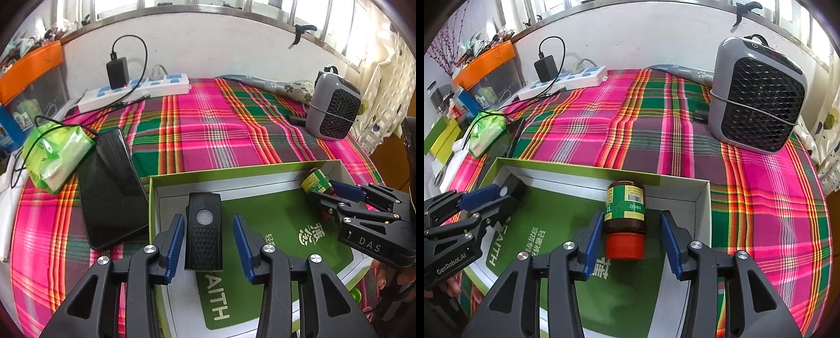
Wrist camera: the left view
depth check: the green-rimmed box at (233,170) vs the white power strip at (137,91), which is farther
the white power strip

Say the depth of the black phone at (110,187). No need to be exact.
14 centimeters

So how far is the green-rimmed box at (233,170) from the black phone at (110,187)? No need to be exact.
13 centimeters

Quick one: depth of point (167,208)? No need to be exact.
15 centimeters

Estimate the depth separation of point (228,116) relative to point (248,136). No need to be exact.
3 centimeters

